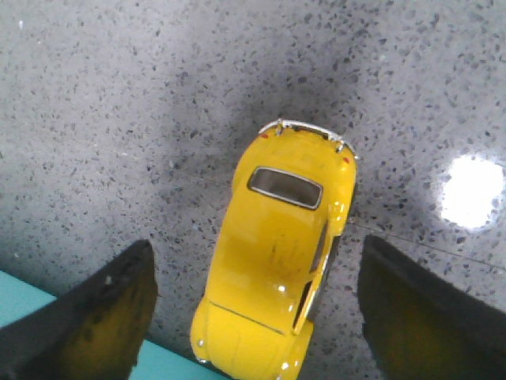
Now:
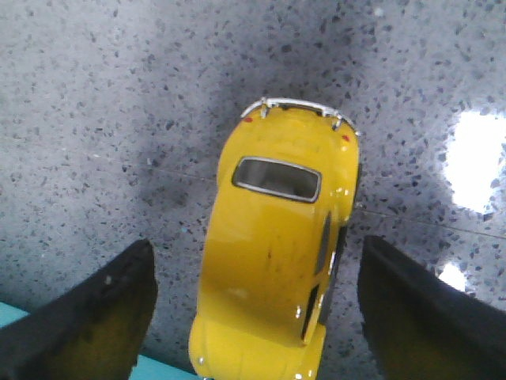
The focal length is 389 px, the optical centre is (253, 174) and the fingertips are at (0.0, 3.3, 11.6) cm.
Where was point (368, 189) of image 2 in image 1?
[360, 207]
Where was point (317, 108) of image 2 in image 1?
[324, 133]
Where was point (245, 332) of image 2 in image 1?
[244, 317]
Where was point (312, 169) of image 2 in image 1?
[316, 182]
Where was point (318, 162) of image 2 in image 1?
[321, 177]
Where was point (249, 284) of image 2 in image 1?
[253, 273]
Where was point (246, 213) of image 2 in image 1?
[256, 213]
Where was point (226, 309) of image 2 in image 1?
[230, 294]
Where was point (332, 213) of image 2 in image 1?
[329, 222]
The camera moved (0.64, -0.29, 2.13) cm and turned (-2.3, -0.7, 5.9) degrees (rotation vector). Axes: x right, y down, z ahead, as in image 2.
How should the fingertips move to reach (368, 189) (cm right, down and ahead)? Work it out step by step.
In image 1: (360, 207)
Lens distortion: small
With the camera's turn undone = (360, 207) rotated by (2.3, 0.7, -5.9) degrees = (367, 180)
Disparity in y = 180 - 189 = -9 px, too small to triangulate
Estimated depth ≈ 13.8 cm
Right of the camera = (x - centre x) × depth / focal length = (368 - 253) × 13.8 / 389 = 4.1 cm
Down from the camera = (y - centre y) × depth / focal length = (189 - 174) × 13.8 / 389 = 0.5 cm
From the fingertips = (right, down, depth) - fingertips = (4.1, 0.5, 13.8) - (0.0, 3.3, 11.6) = (4.1, -2.8, 2.2) cm
Between the fingers? no
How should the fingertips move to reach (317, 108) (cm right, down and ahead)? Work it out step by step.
In image 1: (324, 133)
Lens distortion: small
With the camera's turn undone = (324, 133) rotated by (2.3, 0.7, -5.9) degrees = (324, 110)
Disparity in x = 324 - 317 = 7 px, too small to triangulate
Estimated depth ≈ 12.9 cm
Right of the camera = (x - centre x) × depth / focal length = (317 - 253) × 12.9 / 389 = 2.1 cm
Down from the camera = (y - centre y) × depth / focal length = (108 - 174) × 12.9 / 389 = -2.2 cm
From the fingertips = (right, down, depth) - fingertips = (2.1, -2.2, 12.9) - (0.0, 3.3, 11.6) = (2.1, -5.5, 1.3) cm
Between the fingers? no
